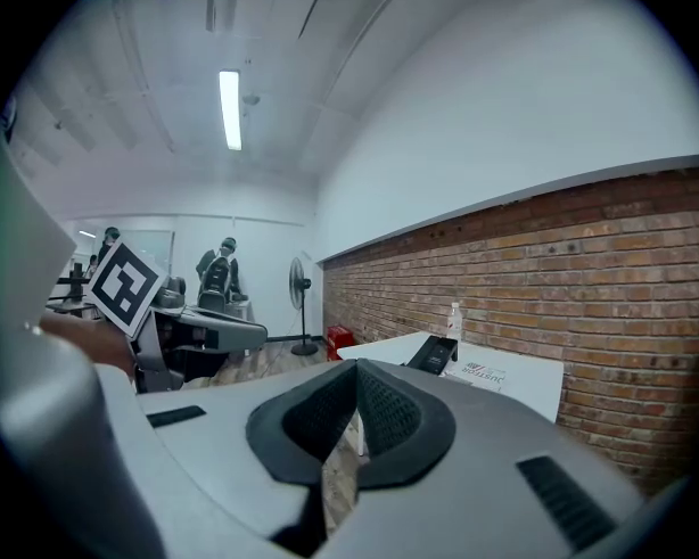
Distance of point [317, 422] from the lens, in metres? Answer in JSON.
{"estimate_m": 0.07}
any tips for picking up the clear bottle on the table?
Grip gently around the middle, keep upright
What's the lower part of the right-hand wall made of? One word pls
Brick
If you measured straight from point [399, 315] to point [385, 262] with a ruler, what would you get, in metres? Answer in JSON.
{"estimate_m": 0.48}
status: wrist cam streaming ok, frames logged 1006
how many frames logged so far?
1006 frames
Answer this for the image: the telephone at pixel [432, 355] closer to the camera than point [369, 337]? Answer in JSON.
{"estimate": true}
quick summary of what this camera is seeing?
A wide-angle wrist view of a gripper's dark jaws in a room with a white table holding a bottle and a dark device, a standing fan, and people in the background.
